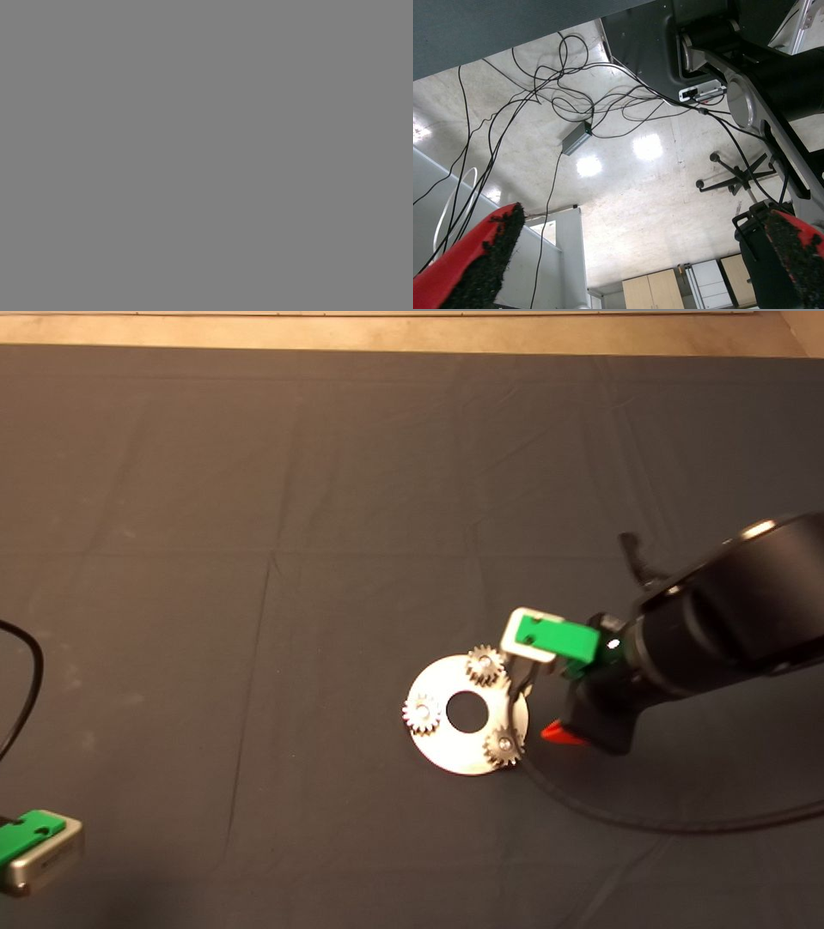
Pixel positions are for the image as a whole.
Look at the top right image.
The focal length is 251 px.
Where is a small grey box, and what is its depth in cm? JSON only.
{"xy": [576, 138], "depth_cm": 138.4}
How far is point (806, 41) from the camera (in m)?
1.230
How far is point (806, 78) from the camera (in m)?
0.431
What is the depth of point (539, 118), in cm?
133.4
